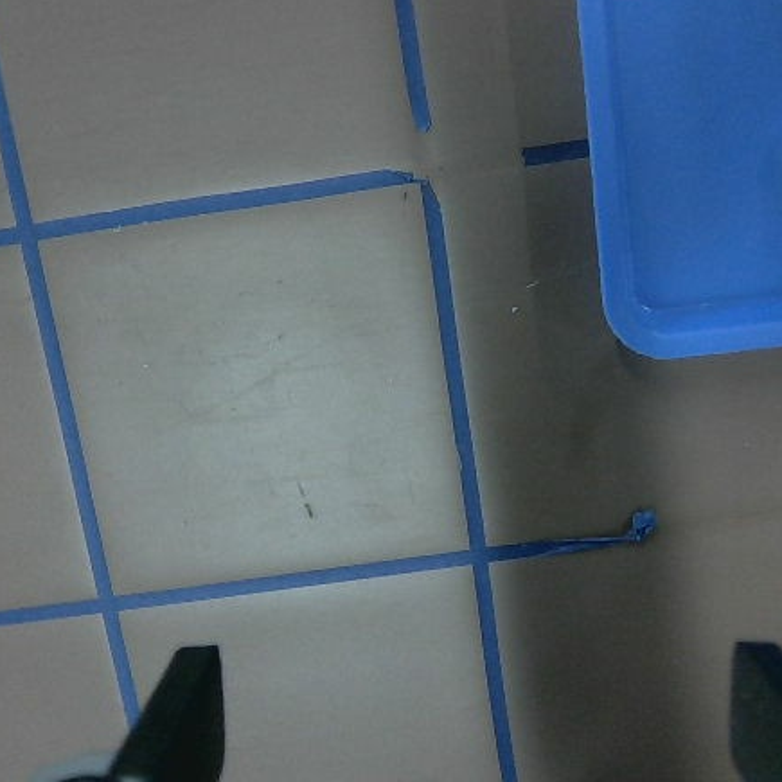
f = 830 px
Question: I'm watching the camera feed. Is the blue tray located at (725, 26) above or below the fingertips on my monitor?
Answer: above

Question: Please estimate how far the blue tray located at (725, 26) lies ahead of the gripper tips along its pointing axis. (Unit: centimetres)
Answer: about 32.9 cm

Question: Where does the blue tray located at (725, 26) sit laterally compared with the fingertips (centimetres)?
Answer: 16.1 cm right

